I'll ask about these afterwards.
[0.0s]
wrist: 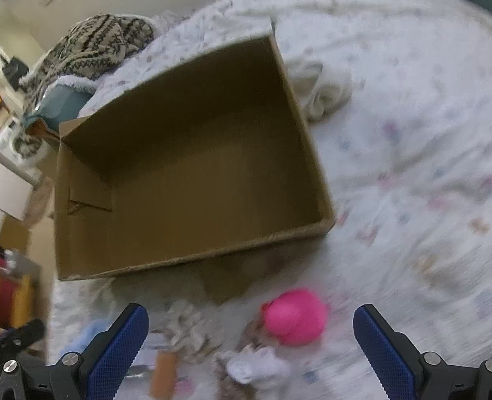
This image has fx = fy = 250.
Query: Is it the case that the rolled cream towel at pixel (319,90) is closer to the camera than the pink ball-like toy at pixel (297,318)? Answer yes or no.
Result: no
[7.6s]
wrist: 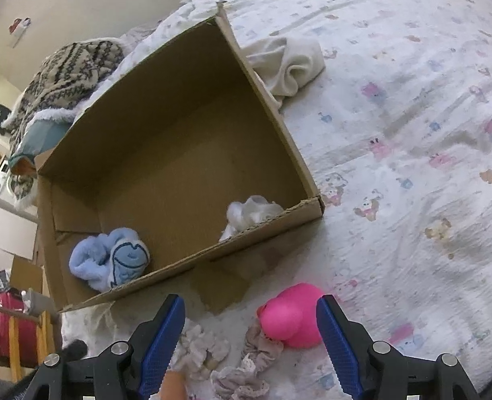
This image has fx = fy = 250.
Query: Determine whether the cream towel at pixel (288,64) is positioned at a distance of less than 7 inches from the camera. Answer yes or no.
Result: no
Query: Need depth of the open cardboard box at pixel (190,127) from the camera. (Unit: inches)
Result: approximately 11.1 inches
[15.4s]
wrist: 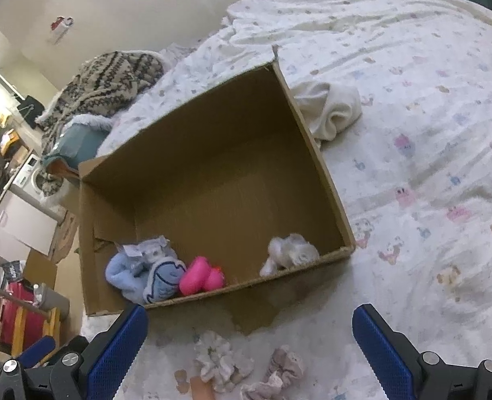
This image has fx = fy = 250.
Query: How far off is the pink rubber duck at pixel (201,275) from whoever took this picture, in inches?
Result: approximately 9.7 inches
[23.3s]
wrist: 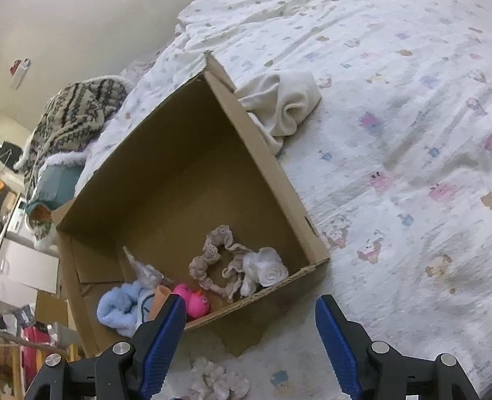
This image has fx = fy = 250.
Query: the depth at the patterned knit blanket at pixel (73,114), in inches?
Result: approximately 29.0 inches
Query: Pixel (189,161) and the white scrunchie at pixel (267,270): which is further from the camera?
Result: pixel (189,161)
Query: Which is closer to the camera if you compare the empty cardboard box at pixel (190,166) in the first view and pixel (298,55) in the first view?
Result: the empty cardboard box at pixel (190,166) in the first view
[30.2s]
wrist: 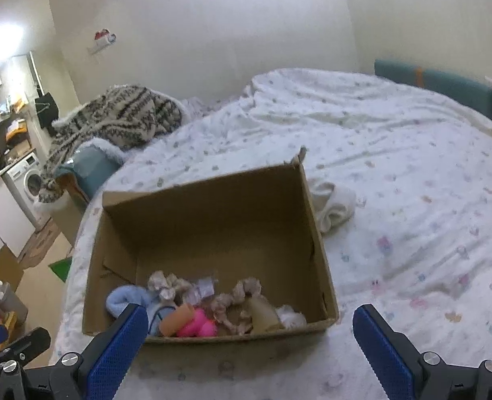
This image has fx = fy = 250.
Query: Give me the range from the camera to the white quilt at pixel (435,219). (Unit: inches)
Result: approximately 12.7 inches
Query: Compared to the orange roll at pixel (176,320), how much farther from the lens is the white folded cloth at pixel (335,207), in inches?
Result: approximately 4.0 inches
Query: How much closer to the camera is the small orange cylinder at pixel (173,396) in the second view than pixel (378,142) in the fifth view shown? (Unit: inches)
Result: 18.6 inches
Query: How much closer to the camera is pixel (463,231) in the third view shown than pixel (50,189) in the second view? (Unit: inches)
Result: 3.5 inches
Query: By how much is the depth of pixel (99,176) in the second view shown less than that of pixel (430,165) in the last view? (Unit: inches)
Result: 5.7 inches
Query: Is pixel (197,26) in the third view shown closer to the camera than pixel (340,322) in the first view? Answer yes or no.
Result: no
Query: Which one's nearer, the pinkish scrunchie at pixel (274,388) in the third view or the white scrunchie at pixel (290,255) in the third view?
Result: the pinkish scrunchie
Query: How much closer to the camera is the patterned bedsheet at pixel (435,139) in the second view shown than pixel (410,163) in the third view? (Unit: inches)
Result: 2.4 inches
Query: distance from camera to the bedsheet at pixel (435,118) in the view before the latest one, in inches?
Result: approximately 7.5 inches
